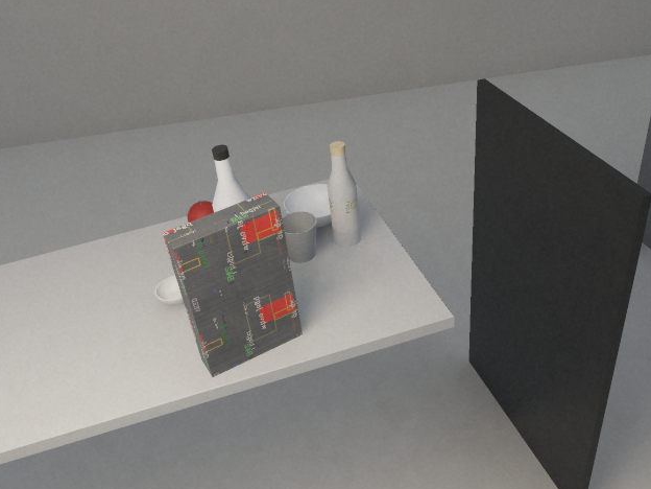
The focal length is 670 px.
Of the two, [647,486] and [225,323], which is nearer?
[225,323]

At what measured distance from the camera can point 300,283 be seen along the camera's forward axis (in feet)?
4.448

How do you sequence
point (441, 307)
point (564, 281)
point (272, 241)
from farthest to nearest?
point (564, 281) → point (441, 307) → point (272, 241)

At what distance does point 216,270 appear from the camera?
1.061 meters

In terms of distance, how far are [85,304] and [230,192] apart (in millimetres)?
416

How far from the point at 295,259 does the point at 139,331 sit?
1.161 ft

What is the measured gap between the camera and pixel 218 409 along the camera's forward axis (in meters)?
2.194

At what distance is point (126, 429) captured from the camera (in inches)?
85.07

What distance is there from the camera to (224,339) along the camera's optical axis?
1140 millimetres

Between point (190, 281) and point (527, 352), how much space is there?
3.593ft

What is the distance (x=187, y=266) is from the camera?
102.9cm

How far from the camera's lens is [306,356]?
46.75 inches

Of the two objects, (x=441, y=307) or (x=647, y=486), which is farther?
(x=647, y=486)

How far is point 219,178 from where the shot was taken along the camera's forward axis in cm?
124.2

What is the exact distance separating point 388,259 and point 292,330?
0.943 feet

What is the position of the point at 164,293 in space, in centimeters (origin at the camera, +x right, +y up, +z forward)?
(-33.4, -10.1, 136.4)

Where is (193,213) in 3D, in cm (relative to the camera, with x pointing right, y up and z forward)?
(-30.0, 7.0, 150.2)

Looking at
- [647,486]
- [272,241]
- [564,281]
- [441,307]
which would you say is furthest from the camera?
[647,486]

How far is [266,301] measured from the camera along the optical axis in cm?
114.8

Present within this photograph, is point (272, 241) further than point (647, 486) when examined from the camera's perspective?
No

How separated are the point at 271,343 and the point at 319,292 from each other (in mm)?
174

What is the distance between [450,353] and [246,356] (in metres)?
1.252

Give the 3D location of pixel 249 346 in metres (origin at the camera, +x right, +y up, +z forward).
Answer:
(-0.135, -0.182, 1.179)
